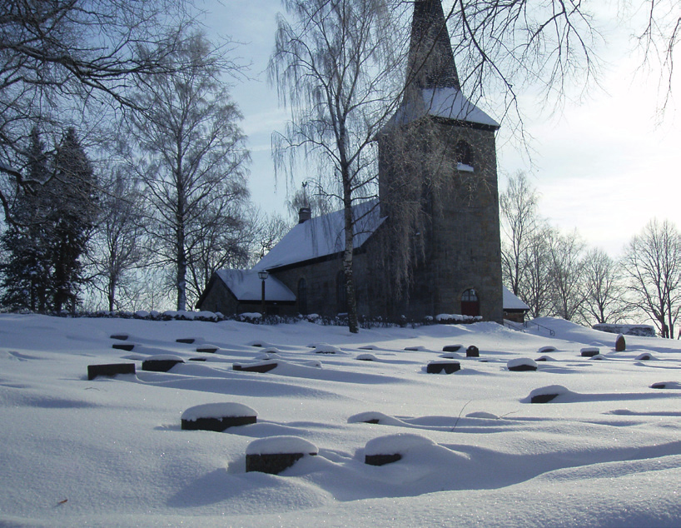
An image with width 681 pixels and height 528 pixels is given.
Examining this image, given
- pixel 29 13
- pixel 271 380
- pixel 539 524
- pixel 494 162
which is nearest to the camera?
pixel 539 524

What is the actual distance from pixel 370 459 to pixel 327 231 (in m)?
16.1

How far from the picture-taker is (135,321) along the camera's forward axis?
1212 cm

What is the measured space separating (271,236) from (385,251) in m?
28.8

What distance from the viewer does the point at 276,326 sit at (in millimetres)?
14805

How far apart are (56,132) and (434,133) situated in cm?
914

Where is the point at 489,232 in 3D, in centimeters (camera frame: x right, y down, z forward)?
(674, -142, 2452)

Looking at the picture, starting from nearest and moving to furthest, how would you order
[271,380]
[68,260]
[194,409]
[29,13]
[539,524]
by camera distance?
1. [539,524]
2. [194,409]
3. [271,380]
4. [29,13]
5. [68,260]

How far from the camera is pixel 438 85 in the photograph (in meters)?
4.98

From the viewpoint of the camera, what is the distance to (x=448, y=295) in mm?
23453

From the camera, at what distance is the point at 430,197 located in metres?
23.3

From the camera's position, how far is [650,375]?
6.30 metres

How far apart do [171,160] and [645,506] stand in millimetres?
20534

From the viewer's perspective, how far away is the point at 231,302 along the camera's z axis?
1105 inches

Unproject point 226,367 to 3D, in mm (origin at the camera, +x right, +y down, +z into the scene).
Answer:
(-1231, 1115, 5816)

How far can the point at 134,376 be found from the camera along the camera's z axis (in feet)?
15.1

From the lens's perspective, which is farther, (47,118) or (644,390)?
(47,118)

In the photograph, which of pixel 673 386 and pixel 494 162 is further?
pixel 494 162

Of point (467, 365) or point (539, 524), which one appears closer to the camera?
point (539, 524)

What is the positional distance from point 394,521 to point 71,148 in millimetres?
7856

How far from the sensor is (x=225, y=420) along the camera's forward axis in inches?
112

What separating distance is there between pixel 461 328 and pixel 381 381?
12.1m

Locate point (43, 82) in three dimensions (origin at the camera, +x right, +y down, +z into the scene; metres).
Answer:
(-3.63, -2.22, 6.61)
